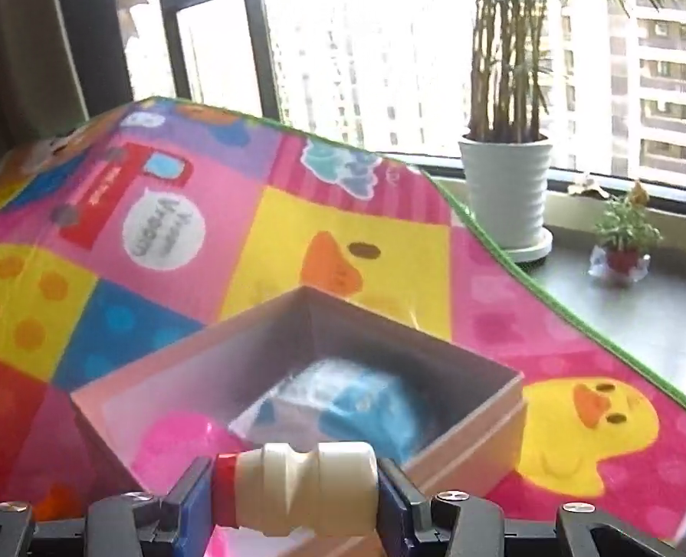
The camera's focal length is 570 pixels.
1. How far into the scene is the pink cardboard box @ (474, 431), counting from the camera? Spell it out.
eleven inches
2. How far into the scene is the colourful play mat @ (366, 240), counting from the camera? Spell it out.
twenty-three inches
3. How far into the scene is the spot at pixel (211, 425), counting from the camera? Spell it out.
fourteen inches
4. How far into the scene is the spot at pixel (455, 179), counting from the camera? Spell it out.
ninety-one inches
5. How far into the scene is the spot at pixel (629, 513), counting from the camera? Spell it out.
eleven inches
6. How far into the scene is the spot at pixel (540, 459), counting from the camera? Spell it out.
thirteen inches
